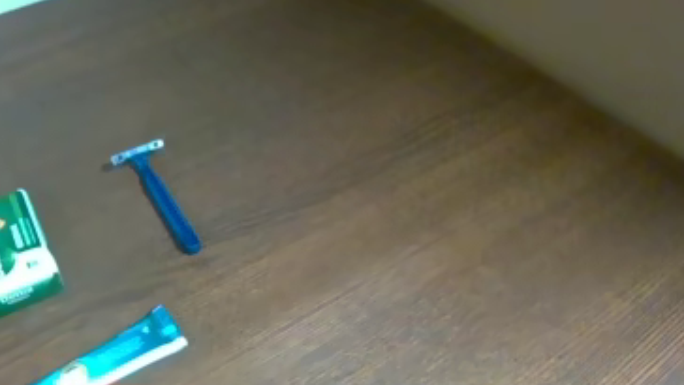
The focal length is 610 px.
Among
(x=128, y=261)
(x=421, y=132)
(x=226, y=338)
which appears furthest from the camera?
(x=421, y=132)

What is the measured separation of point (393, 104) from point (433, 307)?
214mm

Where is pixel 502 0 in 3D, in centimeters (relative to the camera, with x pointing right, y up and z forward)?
(15.4, 18.7, 62.3)

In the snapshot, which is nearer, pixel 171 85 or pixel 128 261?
pixel 128 261

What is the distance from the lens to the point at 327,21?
65.2 cm

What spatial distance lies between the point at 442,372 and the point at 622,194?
225mm

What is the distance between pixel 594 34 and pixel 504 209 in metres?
0.195

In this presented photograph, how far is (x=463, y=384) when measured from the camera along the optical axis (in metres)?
0.381

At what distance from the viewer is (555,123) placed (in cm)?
56.0

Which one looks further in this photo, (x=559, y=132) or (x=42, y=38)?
(x=42, y=38)

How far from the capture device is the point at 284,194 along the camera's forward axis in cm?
47.7

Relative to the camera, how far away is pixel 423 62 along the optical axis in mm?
610

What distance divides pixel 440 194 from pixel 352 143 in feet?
0.285

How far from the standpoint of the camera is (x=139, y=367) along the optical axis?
0.357 metres

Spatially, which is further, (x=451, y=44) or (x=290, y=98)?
(x=451, y=44)

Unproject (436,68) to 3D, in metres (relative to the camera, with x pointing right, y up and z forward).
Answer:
(0.089, 0.119, 0.606)

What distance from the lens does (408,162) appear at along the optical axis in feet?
1.682

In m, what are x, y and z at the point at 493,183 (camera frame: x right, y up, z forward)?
(0.118, 0.007, 0.502)

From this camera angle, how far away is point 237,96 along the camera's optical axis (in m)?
0.557

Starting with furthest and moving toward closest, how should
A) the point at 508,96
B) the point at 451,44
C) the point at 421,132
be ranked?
1. the point at 451,44
2. the point at 508,96
3. the point at 421,132

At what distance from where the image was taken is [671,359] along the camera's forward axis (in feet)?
1.332

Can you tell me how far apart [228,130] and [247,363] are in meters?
0.222

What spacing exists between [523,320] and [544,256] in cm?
6.0
